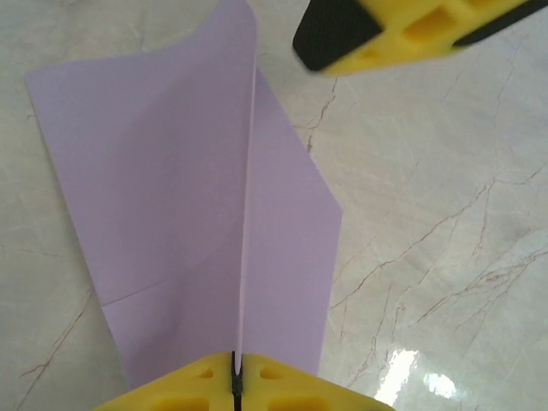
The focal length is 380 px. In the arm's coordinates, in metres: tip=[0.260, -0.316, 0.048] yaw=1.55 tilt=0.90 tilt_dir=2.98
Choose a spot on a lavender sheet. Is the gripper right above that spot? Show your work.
Lavender sheet: at (183, 202)
Going straight down, the gripper lands at: (219, 382)
Gap right in the image ≈ -0.015 m
Gap up in the image ≈ 0.063 m
Image right, in the arm's axes = (cos(yaw), sin(yaw)) = (cos(1.55), sin(1.55)) = (0.021, 1.000)
Image up, in the arm's axes = (-sin(yaw), cos(yaw)) = (-1.000, 0.021)
Move = gap right × image right + gap up × image up = -0.015 × (0.021, 1.000) + 0.063 × (-1.000, 0.021) = (-0.063, -0.014) m
New position = tip + move = (0.260, -0.316) + (-0.063, -0.014) = (0.197, -0.330) m
Length of the move = √((-0.063)² + (-0.014)²) = 0.065 m
Lined up (within 0.02 m)? 0.065 ≥ 0.02, so no
